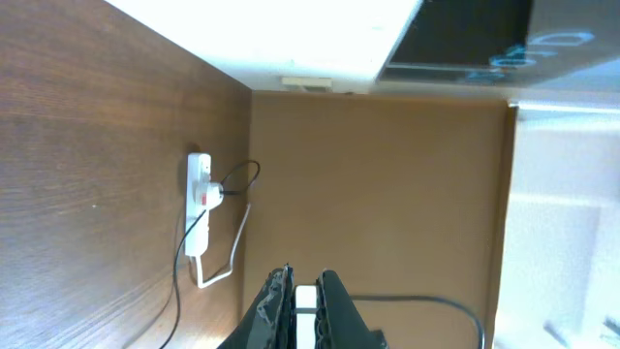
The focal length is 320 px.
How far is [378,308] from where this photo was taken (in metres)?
0.989

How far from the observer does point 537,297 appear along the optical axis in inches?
97.03

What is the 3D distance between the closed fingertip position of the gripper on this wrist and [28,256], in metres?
0.349

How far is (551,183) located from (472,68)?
6.716 ft

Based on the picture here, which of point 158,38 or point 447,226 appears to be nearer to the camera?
point 158,38

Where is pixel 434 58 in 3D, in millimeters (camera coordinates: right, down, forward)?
(291, -274, 737)

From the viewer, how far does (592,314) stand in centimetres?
242.0

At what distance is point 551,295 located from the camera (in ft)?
8.030

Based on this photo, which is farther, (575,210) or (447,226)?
(575,210)

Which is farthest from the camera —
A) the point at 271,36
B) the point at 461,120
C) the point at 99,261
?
the point at 461,120

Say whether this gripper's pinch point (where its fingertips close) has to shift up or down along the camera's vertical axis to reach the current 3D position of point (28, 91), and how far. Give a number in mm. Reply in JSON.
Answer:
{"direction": "up", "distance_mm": 112}

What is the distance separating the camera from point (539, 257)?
243.2 cm

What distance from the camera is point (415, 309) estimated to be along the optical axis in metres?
0.971

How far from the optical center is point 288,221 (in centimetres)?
101.7

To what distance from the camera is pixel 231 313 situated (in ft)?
3.117

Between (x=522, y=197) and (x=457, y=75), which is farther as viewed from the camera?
(x=522, y=197)

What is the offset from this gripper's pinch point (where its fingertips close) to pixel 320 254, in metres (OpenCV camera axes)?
(0.031, 0.220, 0.913)

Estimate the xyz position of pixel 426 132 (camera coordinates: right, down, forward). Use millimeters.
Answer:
(346, -128, 937)

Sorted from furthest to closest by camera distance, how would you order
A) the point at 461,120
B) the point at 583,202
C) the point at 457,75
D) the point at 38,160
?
1. the point at 583,202
2. the point at 461,120
3. the point at 457,75
4. the point at 38,160

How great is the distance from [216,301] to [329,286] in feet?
2.751

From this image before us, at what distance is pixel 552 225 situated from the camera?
2390 mm

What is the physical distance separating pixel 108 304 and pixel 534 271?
2.930 meters

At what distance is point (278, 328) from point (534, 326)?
127.50 inches

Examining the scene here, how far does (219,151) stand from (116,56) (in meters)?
0.378

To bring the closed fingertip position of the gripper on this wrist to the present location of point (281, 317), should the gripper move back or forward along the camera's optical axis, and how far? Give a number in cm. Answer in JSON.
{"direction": "back", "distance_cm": 2.9}

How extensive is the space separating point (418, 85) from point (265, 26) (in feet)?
2.073

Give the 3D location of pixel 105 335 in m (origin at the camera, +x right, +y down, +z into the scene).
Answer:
(-0.277, 0.216, 0.419)
